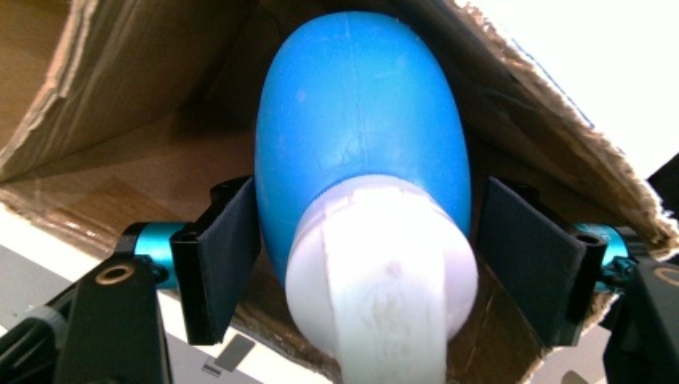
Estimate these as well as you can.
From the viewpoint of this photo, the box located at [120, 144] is 0.124 metres away.
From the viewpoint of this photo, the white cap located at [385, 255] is 0.045 metres away.
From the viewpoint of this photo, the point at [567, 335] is 0.072 metres away.
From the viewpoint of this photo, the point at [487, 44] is 0.072 metres away.
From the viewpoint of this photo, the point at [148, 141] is 0.137 metres away.
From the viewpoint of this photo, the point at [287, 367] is 0.352 metres away.
